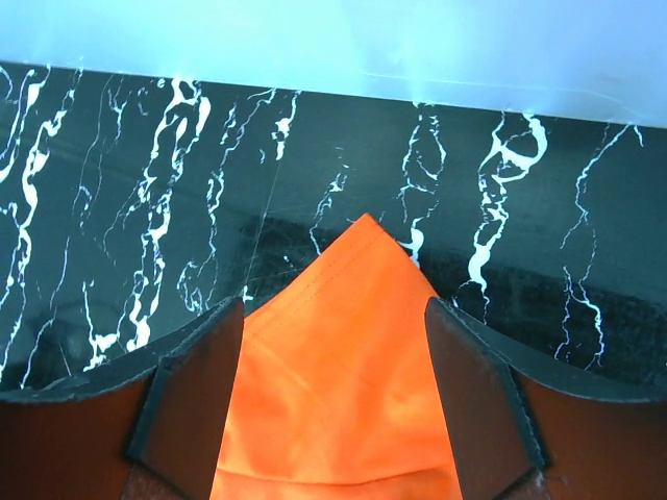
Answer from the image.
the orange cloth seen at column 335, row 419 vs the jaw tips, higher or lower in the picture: lower
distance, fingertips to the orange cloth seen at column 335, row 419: 0.08 m
